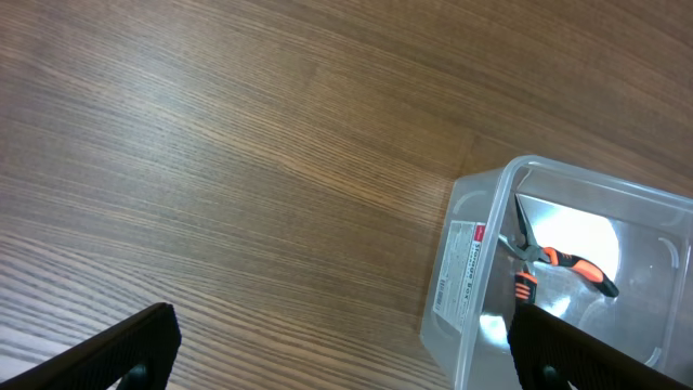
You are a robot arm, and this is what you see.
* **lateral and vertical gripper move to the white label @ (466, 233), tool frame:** Right by 9.4 cm; down by 7.5 cm.
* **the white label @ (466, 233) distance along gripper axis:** 16.4 cm.
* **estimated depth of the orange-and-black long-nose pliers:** 33.4 cm.
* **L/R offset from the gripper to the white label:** Right by 9.4 cm.
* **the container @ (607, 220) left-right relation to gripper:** Right.
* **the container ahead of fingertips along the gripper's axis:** 24.6 cm.
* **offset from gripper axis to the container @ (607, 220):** Right by 27.3 cm; down by 11.1 cm.
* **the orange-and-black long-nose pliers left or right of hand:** Right.
